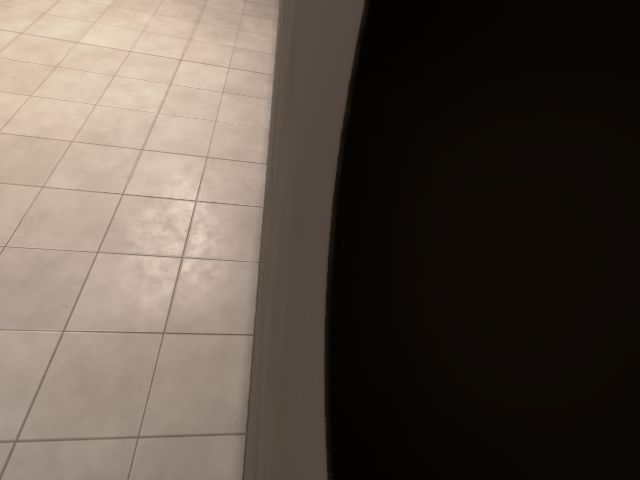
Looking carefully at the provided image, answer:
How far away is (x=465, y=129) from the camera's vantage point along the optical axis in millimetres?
90

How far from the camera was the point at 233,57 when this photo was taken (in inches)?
87.52

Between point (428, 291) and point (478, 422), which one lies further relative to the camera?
point (428, 291)

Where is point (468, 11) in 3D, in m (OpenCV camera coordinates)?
(0.043, -0.066, 0.093)

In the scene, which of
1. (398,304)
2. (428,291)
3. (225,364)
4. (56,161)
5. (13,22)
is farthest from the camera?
(13,22)

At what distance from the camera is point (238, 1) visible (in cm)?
279.6

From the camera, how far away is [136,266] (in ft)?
3.93

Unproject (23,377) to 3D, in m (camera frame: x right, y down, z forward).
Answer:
(-0.863, 0.400, 0.933)

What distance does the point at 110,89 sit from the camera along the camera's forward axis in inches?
69.64

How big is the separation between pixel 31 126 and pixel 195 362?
140.3 cm

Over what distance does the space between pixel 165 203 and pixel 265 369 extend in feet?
4.81

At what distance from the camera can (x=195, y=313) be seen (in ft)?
3.73

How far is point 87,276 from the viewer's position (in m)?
1.14

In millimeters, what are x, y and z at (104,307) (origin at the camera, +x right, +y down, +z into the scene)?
(-733, 229, 1090)

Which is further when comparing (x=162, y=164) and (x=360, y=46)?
(x=162, y=164)

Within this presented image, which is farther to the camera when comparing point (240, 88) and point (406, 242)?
point (240, 88)

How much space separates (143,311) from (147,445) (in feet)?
1.34

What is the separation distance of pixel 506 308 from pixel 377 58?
152mm

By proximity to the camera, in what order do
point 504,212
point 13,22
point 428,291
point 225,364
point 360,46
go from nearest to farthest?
point 504,212 < point 428,291 < point 360,46 < point 225,364 < point 13,22

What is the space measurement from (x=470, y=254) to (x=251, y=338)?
3.705 ft

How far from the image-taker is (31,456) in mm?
838

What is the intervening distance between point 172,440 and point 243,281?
1.777 feet

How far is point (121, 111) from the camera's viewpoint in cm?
168.1
